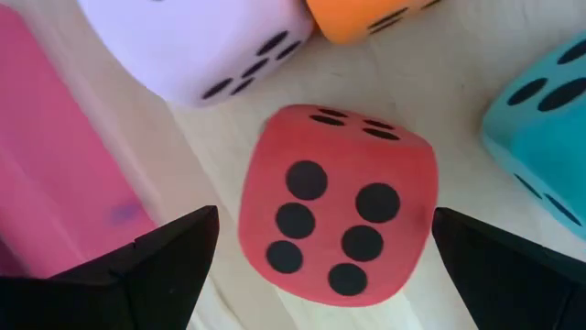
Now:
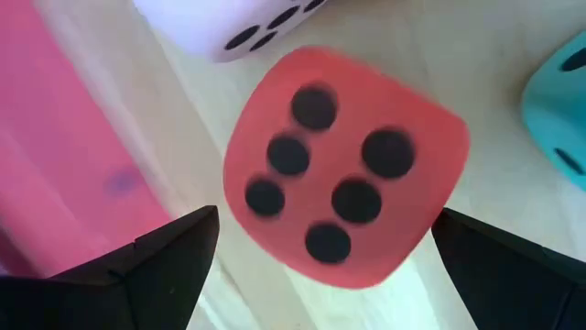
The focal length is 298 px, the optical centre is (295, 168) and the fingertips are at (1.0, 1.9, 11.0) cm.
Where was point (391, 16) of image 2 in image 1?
[359, 58]
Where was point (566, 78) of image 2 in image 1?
[513, 113]
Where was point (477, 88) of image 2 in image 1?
[442, 118]
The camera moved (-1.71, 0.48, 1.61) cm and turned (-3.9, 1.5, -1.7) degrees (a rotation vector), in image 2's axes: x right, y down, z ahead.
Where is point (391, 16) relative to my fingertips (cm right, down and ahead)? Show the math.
Same point in image 1: (359, 58)
Lens distortion: small
With the camera's turn undone = (359, 58) rotated by (3.9, -1.5, 1.7) degrees = (356, 37)
Disparity in x = 356 - 391 = -35 px
Pixels from centre = 356 - 295 = 61 px
Depth = (focal length * move right - pixels from centre * move ahead) / disparity = (298 * (-1.71) - 61 * 1.61) / (-35) = (-509.58 - 98.21) / (-35) = -607.79 / (-35) = 17.4 cm
Right of the camera = (x - centre x) * depth / focal length = (391 - 295) * 17.4 / 298 = 5.6 cm
Down from the camera = (y - centre y) * depth / focal length = (16 - 168) * 17.4 / 298 = -8.9 cm
From the fingertips = (right, down, depth) - fingertips = (5.6, -8.9, 17.4) - (1.0, 1.9, 11.0) = (4.6, -10.8, 6.4) cm
Between the fingers? no
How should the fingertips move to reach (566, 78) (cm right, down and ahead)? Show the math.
Same point in image 1: (513, 113)
Lens distortion: small
With the camera's turn undone = (513, 113) rotated by (3.9, -1.5, 1.7) degrees = (506, 99)
Disparity in x = 506 - 566 = -60 px
Pixels from centre = 506 - 295 = 211 px
Depth = (focal length * move right - pixels from centre * move ahead) / disparity = (298 * (-1.71) - 211 * 1.61) / (-60) = (-509.58 - 339.71) / (-60) = -849.29 / (-60) = 14.2 cm
Right of the camera ~ 13.1 cm
Down from the camera ~ -4.3 cm
From the fingertips = (right, down, depth) - fingertips = (13.1, -4.3, 14.2) - (1.0, 1.9, 11.0) = (12.1, -6.2, 3.2) cm
Between the fingers? no
